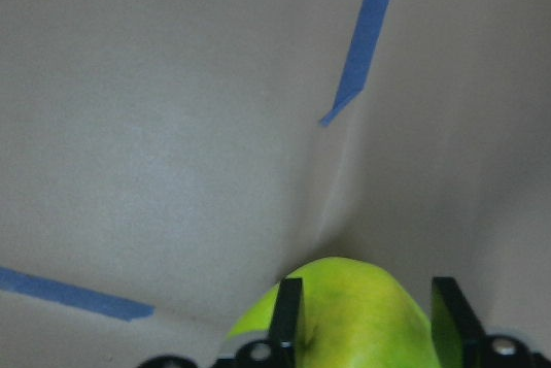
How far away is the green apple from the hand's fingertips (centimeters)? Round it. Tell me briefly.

Approximately 3 cm.

